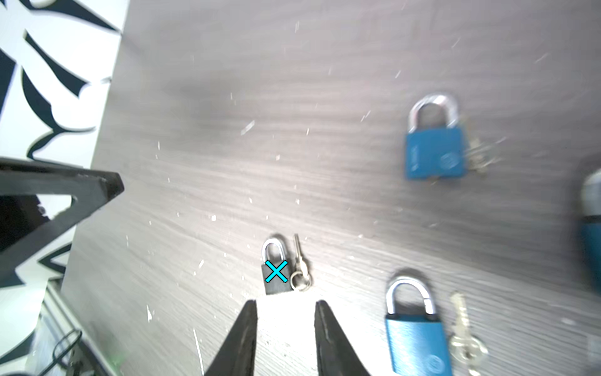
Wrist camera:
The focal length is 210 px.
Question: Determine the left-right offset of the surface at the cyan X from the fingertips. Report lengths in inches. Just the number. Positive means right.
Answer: -0.3

